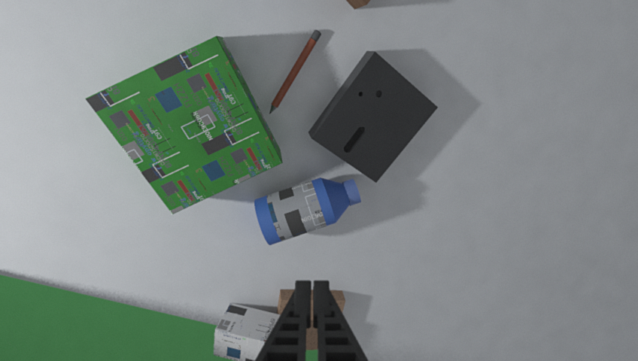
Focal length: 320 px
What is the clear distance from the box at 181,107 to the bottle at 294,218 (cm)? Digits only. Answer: 3.4
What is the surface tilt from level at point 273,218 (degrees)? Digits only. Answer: 29
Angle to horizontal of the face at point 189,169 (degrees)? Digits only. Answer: 0
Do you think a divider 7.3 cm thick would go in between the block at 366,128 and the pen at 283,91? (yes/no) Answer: No.
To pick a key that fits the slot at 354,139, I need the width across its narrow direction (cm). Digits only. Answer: 1.0
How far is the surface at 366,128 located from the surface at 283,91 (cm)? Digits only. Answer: 9.8
